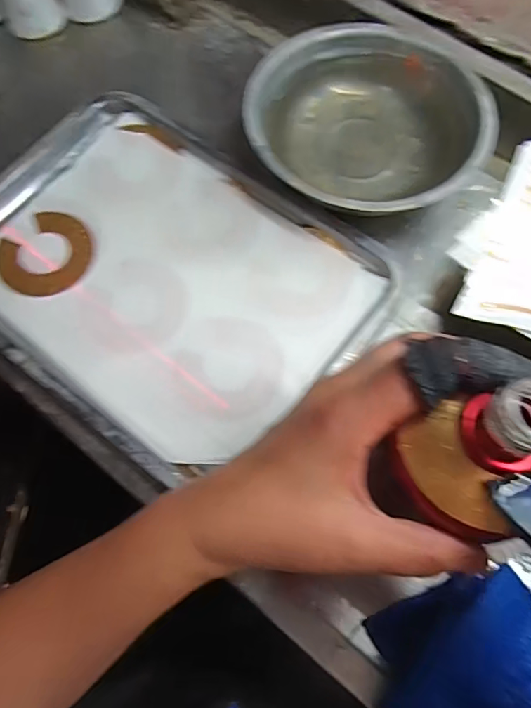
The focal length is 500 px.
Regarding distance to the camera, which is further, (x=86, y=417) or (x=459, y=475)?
(x=86, y=417)

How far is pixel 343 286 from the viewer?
41.2cm

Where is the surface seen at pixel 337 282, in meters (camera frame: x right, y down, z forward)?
(0.059, -0.058, 0.415)

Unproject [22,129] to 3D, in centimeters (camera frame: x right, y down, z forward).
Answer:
(-24.3, -22.2, 50.6)

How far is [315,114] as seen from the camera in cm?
46.7

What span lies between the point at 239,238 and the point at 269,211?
0.036 m

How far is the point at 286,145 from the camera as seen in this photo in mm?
461

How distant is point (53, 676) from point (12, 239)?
34.9 cm

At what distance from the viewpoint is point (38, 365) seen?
0.375 m

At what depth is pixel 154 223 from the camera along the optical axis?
450mm

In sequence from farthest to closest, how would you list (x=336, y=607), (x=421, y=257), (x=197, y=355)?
1. (x=421, y=257)
2. (x=197, y=355)
3. (x=336, y=607)

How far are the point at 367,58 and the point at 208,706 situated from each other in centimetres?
51.3

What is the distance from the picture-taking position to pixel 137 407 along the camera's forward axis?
36.4 cm

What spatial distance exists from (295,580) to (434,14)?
1.776 ft

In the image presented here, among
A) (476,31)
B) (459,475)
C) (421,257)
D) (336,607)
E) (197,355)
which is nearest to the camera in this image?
(459,475)

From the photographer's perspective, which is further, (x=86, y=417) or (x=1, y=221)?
(x=1, y=221)

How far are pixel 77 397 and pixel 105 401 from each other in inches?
0.84

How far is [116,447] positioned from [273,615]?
159 millimetres

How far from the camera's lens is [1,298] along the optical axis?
15.99 inches

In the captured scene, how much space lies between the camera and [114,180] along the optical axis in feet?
1.521

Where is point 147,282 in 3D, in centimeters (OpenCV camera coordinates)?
(-10.1, -6.0, 42.5)

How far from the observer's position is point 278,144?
45.8 centimetres

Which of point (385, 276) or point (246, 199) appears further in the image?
point (246, 199)
